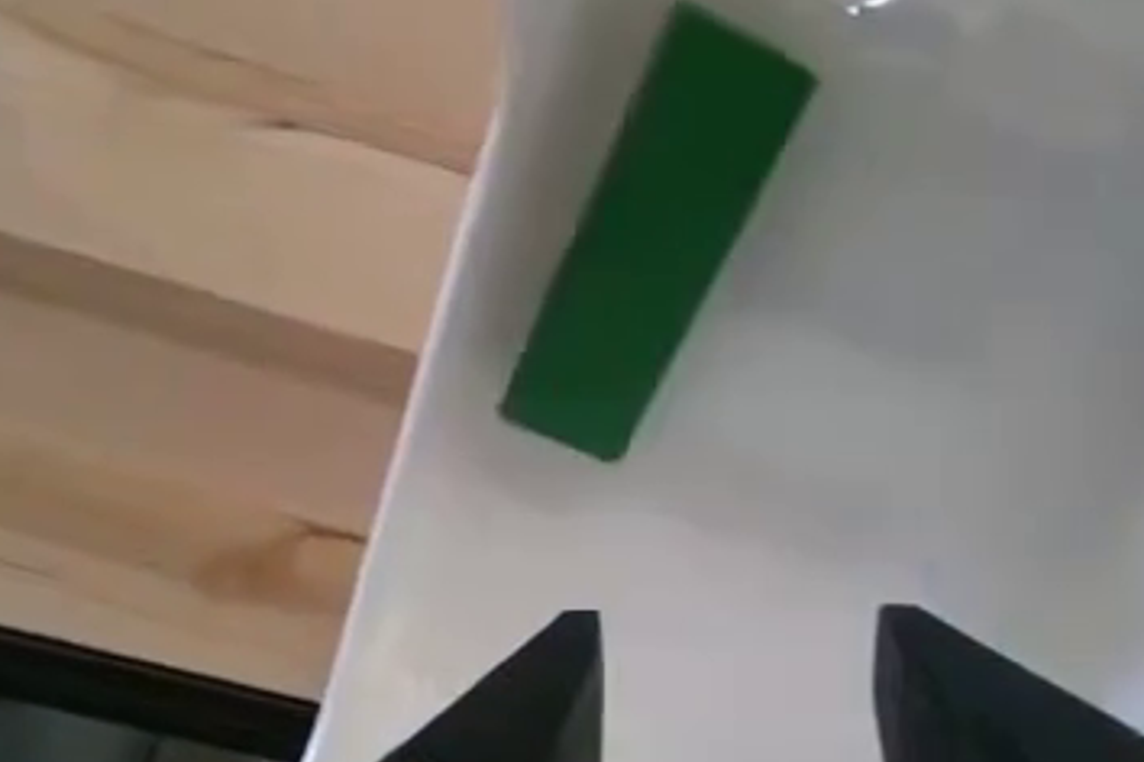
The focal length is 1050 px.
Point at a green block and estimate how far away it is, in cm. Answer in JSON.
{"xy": [728, 92], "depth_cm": 16.6}
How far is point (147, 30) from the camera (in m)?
0.173
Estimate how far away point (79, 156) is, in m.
0.183
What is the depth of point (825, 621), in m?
0.216
